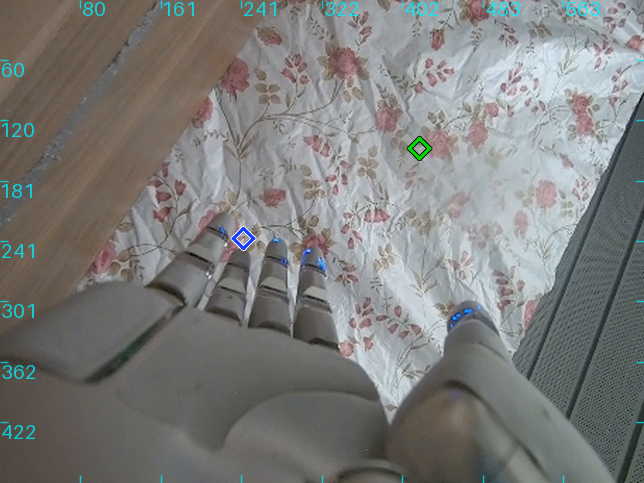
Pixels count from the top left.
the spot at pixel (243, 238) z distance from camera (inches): 22.2
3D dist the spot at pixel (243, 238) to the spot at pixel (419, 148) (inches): 15.0
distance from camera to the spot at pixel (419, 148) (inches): 25.2
